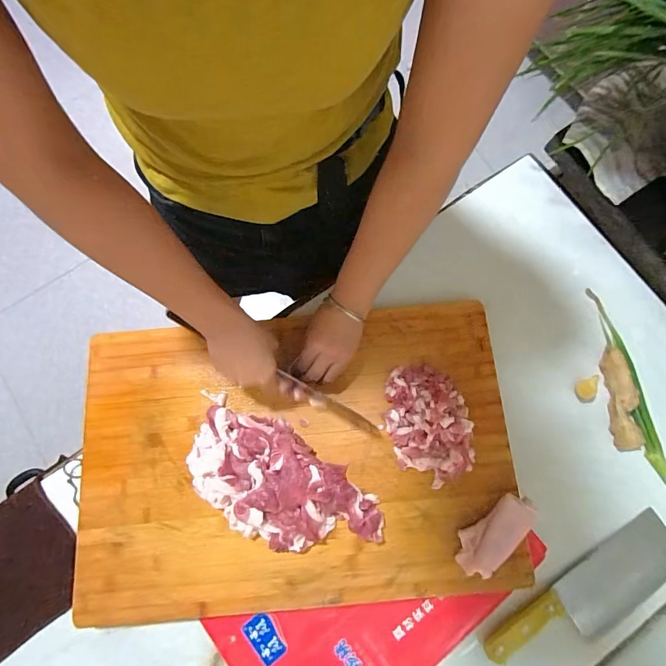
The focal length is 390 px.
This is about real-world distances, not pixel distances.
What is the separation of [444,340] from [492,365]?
0.072 meters

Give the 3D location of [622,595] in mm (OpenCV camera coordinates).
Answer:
(389, 352, 518)

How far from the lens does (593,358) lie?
56.1 centimetres

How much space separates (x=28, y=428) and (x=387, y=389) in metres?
1.323

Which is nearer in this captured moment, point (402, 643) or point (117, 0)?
point (117, 0)

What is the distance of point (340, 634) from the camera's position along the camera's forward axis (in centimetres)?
49.2

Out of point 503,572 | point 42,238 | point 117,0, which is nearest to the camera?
point 117,0

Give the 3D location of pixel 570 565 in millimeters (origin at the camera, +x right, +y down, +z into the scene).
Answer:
(314, 308, 511)

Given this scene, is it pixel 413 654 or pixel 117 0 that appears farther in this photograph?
pixel 413 654

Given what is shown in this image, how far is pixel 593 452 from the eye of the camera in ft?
1.796

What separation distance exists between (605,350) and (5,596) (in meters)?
0.887

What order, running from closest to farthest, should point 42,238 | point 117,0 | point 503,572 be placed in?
point 117,0, point 503,572, point 42,238

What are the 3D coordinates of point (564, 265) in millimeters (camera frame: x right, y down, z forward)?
(362, -106, 604)

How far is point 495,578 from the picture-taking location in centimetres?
46.8

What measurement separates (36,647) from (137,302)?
98.3 centimetres

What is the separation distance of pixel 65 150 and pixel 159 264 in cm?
11.3

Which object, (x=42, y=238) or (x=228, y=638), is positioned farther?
(x=42, y=238)

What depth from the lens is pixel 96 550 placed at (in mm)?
477

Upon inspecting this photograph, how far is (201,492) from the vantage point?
493 mm

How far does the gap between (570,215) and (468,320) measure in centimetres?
25.7

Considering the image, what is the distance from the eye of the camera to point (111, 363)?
1.794ft

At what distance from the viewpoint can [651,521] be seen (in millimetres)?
515

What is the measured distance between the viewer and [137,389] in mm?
542
